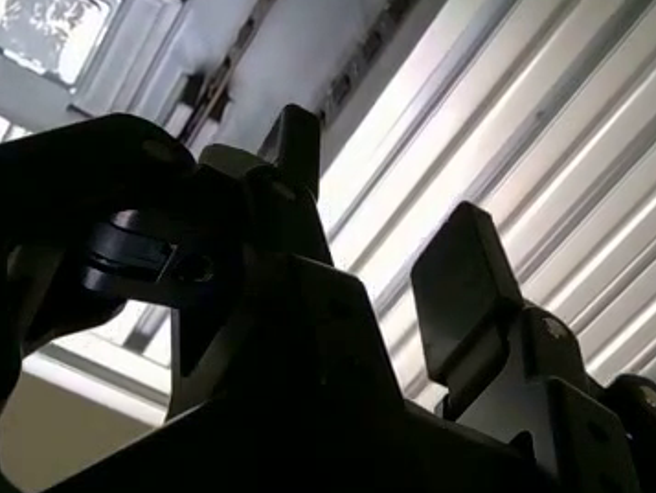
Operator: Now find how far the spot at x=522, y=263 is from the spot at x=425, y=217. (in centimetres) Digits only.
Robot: 4.8
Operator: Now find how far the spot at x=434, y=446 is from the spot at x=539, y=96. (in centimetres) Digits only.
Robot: 20.0
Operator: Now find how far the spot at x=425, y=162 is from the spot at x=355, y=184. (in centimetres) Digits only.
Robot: 2.8
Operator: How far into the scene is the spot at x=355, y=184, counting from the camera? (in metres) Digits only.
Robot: 0.279
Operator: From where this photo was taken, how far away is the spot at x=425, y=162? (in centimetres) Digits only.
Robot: 27.4
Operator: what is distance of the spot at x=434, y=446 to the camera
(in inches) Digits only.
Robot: 3.5
